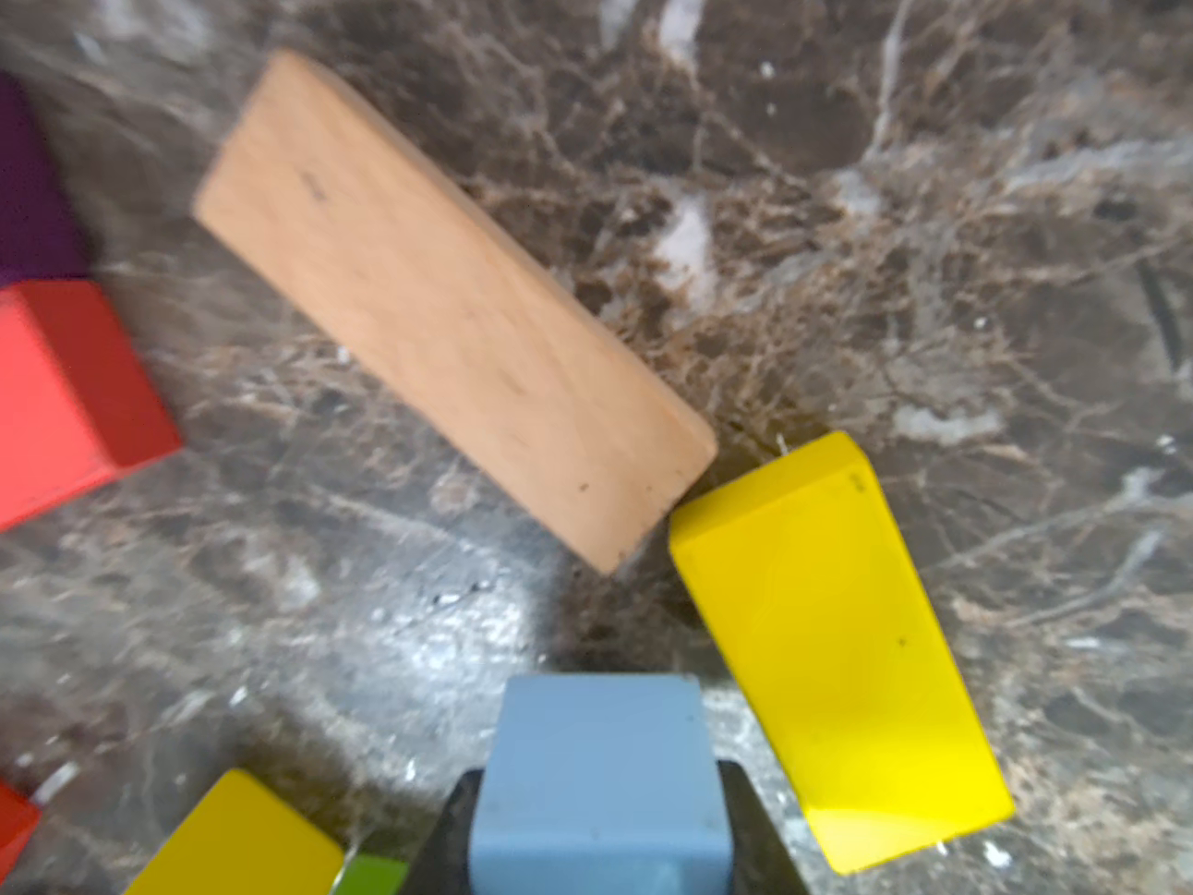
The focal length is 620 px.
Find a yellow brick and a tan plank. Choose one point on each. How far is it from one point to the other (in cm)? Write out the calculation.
Yellow brick: at (791, 558), depth: about 8.8 cm
Tan plank: at (330, 204), depth: about 8.3 cm
Difference in the image plane: about 7.7 cm
Depth difference = 8.8 - 8.3 = 0.5 cm
Total distance = sqrt(difference in the image plane^2 + depth difference^2) = sqrt(7.7^2 + 0.5^2) = 7.7 cm
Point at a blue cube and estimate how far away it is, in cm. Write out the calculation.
Location: (600, 847)
Edges: (471, 839), (731, 839)
Size in pixels = 731 - 471 = 260 px
Physical size: about 3.0 cm
Depth = focal length * physical size / size in pixels = 620 * 3.0 / 260 = 7.2 cm
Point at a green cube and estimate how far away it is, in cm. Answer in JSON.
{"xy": [373, 877], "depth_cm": 12.6}
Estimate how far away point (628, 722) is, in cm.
8.9
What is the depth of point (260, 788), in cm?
12.7
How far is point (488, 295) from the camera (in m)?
0.083
